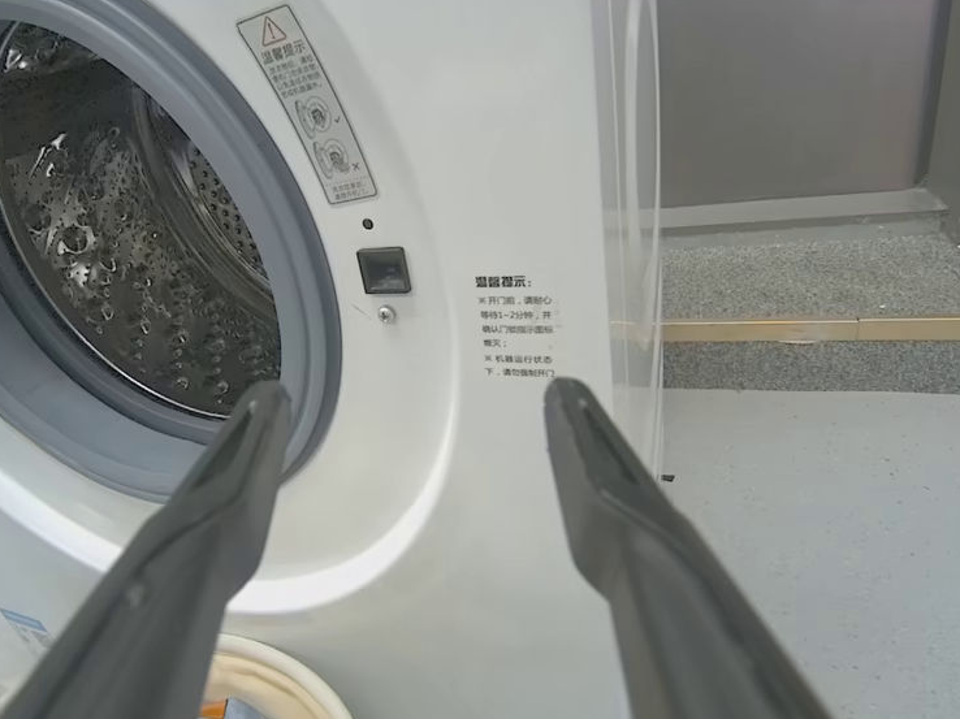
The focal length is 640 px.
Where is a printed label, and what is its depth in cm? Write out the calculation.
Position in the image: (273, 33)
Endpoints: (262, 13), (360, 198)
Apparent span = sqrt((360 - 262)**2 + (198 - 13)**2) = 209 px
True span ~ 8.3 cm
Depth = focal length * true span / apparent span = 640 * 8.3 / 209 = 25.4 cm
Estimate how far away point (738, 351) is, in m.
0.916
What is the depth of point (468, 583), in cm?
34.7
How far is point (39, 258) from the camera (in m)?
0.506
